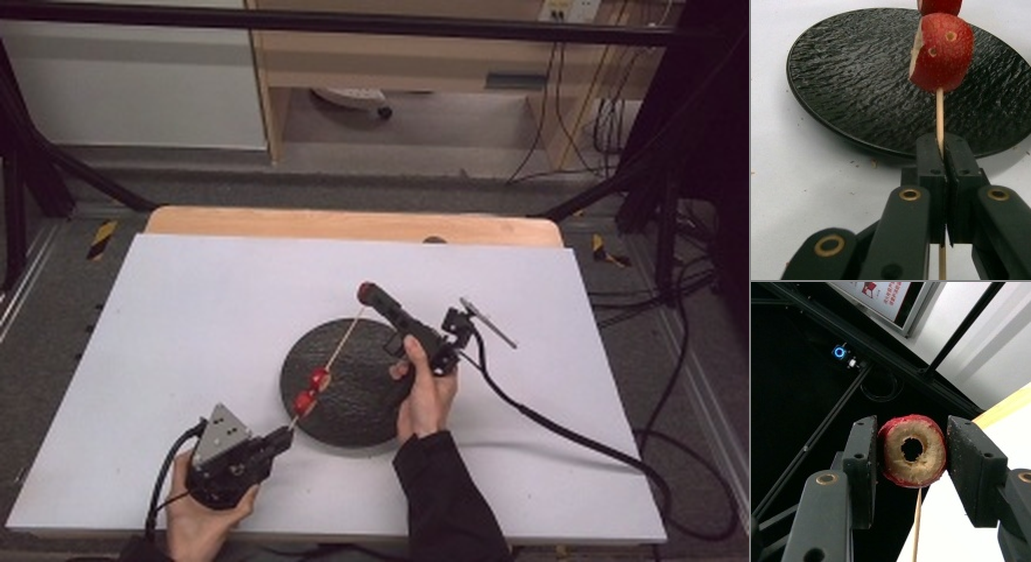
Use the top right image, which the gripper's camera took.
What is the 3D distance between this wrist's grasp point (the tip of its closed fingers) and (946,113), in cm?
8.5

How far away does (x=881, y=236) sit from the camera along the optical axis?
0.185ft

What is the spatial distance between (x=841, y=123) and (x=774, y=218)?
0.06 metres

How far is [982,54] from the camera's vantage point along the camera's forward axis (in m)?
0.24

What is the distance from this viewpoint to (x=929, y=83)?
0.11 m

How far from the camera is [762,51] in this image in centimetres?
23.8

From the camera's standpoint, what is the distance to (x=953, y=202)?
7.8 cm

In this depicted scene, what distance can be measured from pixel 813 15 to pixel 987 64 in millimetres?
203

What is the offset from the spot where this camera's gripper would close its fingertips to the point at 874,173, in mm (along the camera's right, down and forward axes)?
(-30, 14, 50)

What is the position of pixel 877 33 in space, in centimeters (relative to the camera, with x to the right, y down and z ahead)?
(-1.3, -10.6, 25.3)

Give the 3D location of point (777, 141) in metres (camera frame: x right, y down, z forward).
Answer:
(-0.074, 0.001, 0.171)

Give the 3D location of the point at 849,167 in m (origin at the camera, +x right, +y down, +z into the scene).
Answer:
(-0.026, 0.017, 0.162)

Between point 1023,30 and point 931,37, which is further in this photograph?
point 1023,30

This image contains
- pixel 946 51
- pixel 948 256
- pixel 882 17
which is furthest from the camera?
pixel 882 17

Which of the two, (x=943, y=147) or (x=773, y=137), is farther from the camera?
(x=773, y=137)

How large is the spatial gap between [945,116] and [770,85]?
0.14m

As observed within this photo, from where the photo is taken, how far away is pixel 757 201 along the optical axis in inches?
5.64

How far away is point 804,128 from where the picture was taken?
18.0 centimetres

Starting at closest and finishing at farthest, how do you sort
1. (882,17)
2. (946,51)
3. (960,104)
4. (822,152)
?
1. (946,51)
2. (822,152)
3. (960,104)
4. (882,17)

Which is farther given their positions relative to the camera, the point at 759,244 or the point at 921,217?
the point at 759,244

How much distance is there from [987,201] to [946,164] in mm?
26

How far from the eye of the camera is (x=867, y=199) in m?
0.15

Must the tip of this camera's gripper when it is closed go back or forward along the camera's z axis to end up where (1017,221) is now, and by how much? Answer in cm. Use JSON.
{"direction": "back", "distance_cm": 5.4}

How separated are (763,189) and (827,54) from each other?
0.403ft

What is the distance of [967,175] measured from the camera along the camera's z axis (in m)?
0.07

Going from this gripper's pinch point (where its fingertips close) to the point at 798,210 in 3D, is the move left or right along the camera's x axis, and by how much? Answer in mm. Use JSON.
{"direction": "left", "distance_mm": 70}

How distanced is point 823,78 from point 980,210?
6.31 inches
